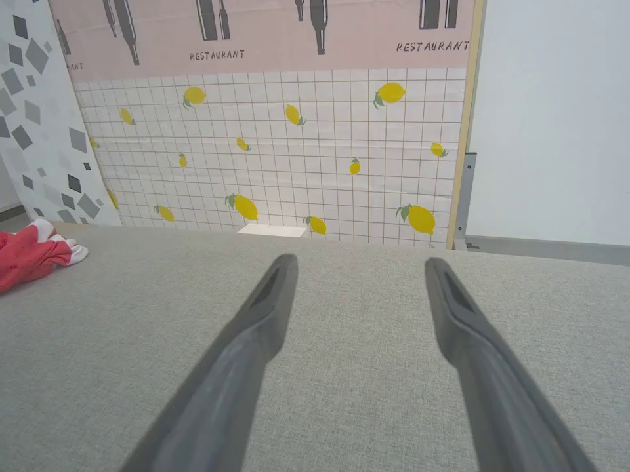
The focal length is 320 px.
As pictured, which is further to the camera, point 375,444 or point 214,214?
point 214,214

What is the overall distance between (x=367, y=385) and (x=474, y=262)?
24.8cm

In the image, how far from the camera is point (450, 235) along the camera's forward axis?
3.009 ft

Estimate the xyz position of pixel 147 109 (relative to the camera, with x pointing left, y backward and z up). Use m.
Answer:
(0.525, -1.076, 0.401)

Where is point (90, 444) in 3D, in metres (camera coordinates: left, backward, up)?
(0.165, -0.251, -0.154)

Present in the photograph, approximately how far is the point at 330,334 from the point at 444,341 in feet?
0.80

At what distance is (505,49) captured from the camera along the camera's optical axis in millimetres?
784

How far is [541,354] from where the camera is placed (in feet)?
0.88

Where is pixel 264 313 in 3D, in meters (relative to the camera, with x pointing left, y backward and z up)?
(0.013, -0.087, -0.020)

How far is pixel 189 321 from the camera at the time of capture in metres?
0.35

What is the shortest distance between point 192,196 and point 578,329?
3.745 feet

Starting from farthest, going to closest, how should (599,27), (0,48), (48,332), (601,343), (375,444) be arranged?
(0,48) → (599,27) → (48,332) → (601,343) → (375,444)

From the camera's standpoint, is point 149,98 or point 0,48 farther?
point 0,48

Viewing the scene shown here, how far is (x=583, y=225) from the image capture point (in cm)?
90.6

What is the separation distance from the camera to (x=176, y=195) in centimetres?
119.8

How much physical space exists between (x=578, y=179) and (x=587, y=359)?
2.755 ft

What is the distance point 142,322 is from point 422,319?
294 millimetres

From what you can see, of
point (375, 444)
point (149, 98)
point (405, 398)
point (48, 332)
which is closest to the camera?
point (375, 444)

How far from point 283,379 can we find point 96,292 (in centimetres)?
28.5

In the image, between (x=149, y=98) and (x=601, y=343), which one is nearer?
(x=601, y=343)

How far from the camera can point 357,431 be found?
0.758 feet

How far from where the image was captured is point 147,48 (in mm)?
986

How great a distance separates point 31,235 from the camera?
473mm
